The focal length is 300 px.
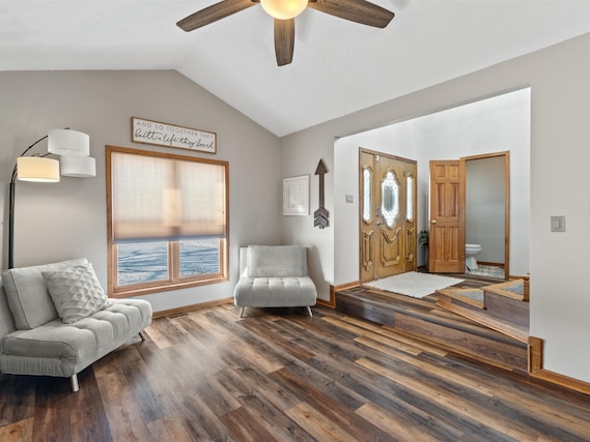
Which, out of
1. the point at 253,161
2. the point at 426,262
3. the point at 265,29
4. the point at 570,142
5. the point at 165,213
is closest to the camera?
the point at 570,142

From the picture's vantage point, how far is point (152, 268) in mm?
3656

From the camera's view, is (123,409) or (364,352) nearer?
(123,409)

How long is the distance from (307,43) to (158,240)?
2732mm

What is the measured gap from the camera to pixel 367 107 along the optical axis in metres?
3.46

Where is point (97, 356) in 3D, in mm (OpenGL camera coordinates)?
(-1513, -1040, -2223)

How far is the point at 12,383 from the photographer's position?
2144 millimetres

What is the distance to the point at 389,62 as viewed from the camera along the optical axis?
2.75 metres

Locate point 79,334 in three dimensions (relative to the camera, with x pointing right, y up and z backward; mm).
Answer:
(-1580, -833, -2114)

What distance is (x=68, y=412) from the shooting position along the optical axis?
1.85 metres

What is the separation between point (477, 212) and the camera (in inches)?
243

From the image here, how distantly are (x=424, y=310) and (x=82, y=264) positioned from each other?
3.48 m

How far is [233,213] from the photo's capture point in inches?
166

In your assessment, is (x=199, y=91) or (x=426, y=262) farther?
(x=426, y=262)

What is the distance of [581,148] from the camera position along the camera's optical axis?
2140 mm

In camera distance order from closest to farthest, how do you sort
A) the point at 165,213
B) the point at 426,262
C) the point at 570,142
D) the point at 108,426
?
the point at 108,426
the point at 570,142
the point at 165,213
the point at 426,262

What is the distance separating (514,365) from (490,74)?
2.37m

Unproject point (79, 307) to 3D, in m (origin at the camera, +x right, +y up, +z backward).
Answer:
(-1.78, -0.72, -2.39)

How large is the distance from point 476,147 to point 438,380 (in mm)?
4085

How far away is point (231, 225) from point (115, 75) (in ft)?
7.33

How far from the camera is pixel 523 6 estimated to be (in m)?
2.04

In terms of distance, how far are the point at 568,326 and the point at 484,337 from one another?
1.91 ft

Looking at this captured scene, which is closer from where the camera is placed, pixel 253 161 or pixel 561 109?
pixel 561 109
